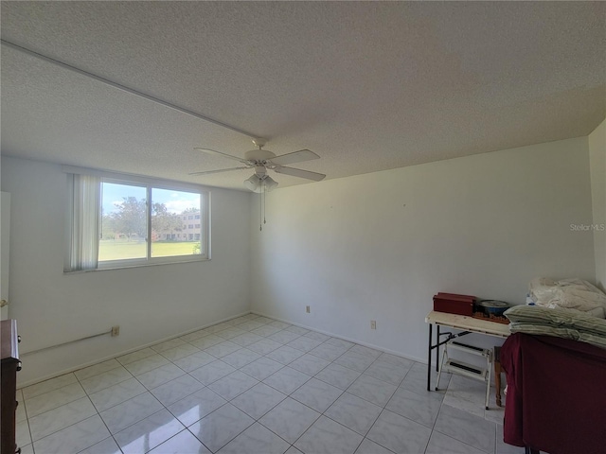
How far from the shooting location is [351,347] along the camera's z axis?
3.36 metres

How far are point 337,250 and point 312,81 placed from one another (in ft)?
8.73

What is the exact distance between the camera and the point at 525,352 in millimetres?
1477

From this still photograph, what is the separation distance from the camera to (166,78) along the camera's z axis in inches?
51.7

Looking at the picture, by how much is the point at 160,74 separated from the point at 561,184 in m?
3.30

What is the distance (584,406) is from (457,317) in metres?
1.06

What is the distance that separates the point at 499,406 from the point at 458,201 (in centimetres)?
197

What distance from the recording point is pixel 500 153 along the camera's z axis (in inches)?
99.0

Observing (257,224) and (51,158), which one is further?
(257,224)

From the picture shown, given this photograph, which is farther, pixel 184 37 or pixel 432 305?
pixel 432 305

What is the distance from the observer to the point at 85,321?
293cm

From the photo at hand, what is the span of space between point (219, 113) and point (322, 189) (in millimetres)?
2362

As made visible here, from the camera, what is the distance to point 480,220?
2.62 metres

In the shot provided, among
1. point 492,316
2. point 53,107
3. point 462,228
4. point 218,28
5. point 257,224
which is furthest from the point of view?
point 257,224

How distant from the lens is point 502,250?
8.20 ft

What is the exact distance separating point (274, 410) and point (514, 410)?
1777 millimetres

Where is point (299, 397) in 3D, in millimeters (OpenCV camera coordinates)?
(-32, 1646, 2346)

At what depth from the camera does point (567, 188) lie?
2215 millimetres

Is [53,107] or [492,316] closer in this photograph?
[53,107]

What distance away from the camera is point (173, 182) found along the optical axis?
3.84 meters

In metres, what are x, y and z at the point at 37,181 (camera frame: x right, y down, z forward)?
(-2.91, -0.50, 2.66)

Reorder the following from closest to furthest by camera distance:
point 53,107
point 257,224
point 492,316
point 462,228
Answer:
1. point 53,107
2. point 492,316
3. point 462,228
4. point 257,224

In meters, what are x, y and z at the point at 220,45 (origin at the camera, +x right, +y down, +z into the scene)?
(-0.37, -0.81, 1.09)
